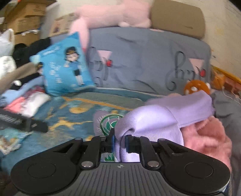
Prompt: What's the camera depth reading for point [44, 60]?
[A] 0.122 meters
[B] 0.265 meters
[C] 0.056 meters
[D] 0.577 meters
Response: [D]

Prompt: What's the range from the camera to point [170, 154]?
[A] 0.014 meters
[B] 0.038 meters
[C] 0.023 meters
[D] 0.063 meters
Response: [D]

Prompt: Depth to point [43, 133], please.
[A] 1.766 meters
[B] 0.612 meters
[C] 0.360 meters
[D] 1.040 meters
Response: [C]

Prompt: Depth to point [170, 62], please.
[A] 1.004 meters
[B] 0.584 meters
[C] 0.340 meters
[D] 0.197 meters
Response: [B]

Prompt: Depth to point [130, 92], please.
[A] 0.227 meters
[B] 0.677 meters
[C] 0.392 meters
[D] 1.167 meters
Response: [B]

Prompt: Checking: how far is point [121, 93] from my camera right now?
[A] 0.688 meters
[B] 2.466 meters
[C] 1.303 meters
Response: [A]

